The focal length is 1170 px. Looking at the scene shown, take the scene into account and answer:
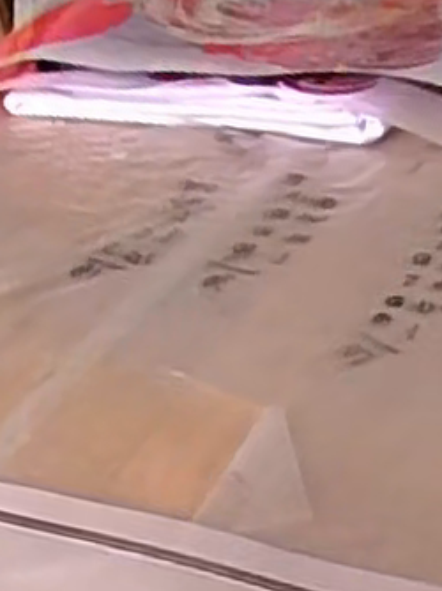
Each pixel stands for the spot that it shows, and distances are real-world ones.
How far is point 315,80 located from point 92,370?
0.809ft

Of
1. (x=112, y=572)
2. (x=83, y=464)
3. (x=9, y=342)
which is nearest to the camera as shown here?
(x=112, y=572)

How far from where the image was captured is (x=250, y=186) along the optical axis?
627 millimetres

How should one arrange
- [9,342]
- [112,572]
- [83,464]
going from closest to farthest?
[112,572], [83,464], [9,342]

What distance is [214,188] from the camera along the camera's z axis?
0.63 meters

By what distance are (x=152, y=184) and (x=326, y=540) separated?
30.3 cm

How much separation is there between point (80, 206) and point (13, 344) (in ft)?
0.48

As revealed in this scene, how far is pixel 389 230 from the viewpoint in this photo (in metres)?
0.57

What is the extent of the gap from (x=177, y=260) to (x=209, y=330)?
7.1cm

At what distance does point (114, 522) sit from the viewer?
0.40m

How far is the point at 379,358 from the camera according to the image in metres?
0.48

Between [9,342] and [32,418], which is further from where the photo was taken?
[9,342]

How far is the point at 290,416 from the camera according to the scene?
448 millimetres

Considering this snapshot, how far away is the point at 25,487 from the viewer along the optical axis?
16.69 inches

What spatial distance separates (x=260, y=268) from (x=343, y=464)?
0.16 meters

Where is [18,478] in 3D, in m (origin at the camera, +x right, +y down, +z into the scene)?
(-0.073, 0.066, 0.430)

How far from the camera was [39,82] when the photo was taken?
2.412 ft

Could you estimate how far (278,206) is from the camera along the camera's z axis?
0.61 meters

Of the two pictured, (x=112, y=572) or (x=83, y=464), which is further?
(x=83, y=464)

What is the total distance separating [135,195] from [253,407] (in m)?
0.22

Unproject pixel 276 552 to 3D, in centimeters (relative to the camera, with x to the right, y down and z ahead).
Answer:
(1.8, 8.4, 38.5)

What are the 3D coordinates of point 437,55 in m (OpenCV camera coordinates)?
(0.122, -0.135, 0.646)

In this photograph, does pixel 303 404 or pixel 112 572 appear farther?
pixel 303 404
